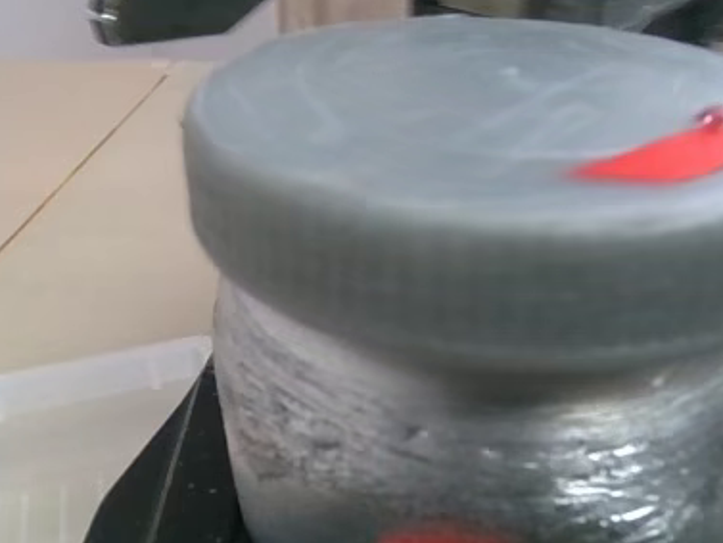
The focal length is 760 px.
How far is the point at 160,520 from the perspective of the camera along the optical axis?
6.2cm

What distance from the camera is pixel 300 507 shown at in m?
0.058

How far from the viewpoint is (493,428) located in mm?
55

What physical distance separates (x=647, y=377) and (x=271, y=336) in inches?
1.10

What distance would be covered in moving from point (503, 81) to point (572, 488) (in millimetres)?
34

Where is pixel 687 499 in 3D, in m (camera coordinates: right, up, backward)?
(0.025, -0.017, -0.056)

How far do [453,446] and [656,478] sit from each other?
0.016 metres

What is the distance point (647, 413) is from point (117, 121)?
601 millimetres

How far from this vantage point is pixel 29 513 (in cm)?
26.9

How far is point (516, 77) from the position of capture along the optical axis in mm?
66

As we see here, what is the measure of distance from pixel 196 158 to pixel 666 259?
3.5 cm

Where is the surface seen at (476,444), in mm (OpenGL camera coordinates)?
(8, -13, -54)

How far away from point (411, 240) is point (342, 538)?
0.91 inches

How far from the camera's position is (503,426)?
0.055 meters

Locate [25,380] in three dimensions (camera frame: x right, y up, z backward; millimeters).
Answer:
(-120, -39, -268)

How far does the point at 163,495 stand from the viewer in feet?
0.211

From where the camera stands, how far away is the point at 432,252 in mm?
54

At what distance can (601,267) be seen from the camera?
0.053 m
